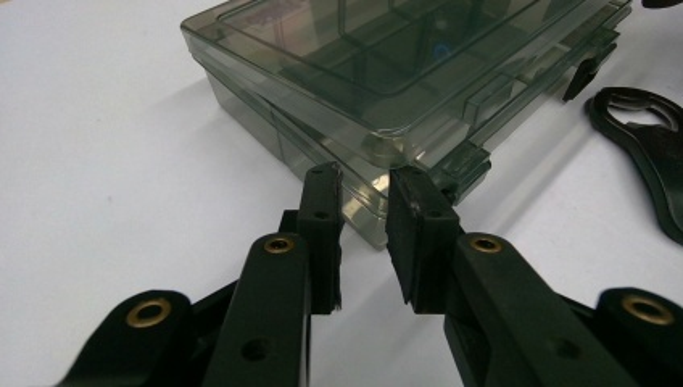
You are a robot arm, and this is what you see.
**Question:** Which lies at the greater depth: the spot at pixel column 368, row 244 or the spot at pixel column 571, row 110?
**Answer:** spot at pixel column 571, row 110

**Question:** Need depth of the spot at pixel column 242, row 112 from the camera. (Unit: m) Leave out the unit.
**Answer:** 0.172

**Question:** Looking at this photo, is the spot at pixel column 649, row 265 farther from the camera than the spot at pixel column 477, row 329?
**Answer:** yes

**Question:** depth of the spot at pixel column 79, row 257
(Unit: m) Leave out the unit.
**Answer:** 0.146

